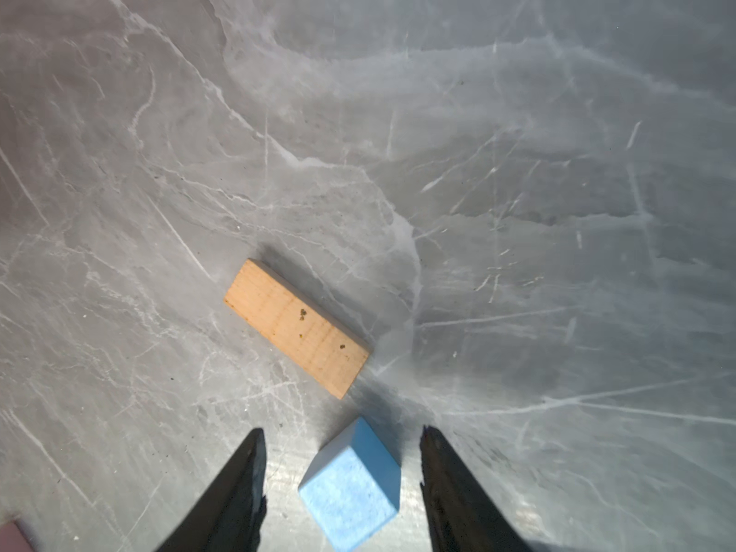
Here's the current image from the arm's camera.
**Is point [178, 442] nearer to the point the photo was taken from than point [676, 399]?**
Nope

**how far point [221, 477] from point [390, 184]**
130 millimetres

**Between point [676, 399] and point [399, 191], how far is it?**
140 millimetres

